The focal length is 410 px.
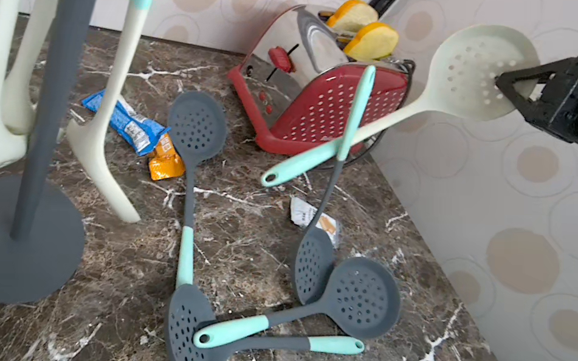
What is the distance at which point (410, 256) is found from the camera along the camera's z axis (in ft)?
2.667

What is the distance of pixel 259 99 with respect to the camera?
2.342 feet

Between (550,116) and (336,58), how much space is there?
0.955 ft

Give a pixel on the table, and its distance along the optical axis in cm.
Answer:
(242,225), 60.0 cm

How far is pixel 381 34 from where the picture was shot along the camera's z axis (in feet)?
2.299

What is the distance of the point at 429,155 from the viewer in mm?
937

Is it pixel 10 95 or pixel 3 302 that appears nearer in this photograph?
pixel 10 95

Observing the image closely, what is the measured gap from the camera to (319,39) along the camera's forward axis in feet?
2.165

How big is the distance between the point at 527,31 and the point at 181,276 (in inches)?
28.03

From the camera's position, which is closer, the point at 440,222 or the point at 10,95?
the point at 10,95

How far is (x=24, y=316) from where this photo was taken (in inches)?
14.01

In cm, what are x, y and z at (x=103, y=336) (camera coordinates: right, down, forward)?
(-19.0, 15.1, 39.7)

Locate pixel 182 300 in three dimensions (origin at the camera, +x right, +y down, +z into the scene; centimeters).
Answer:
(-11.8, 12.3, 44.3)

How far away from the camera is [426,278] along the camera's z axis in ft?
2.655

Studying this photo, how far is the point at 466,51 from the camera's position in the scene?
21.16 inches

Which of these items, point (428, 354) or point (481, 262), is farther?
point (481, 262)

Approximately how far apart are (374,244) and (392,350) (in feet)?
0.556

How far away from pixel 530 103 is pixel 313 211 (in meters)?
0.318
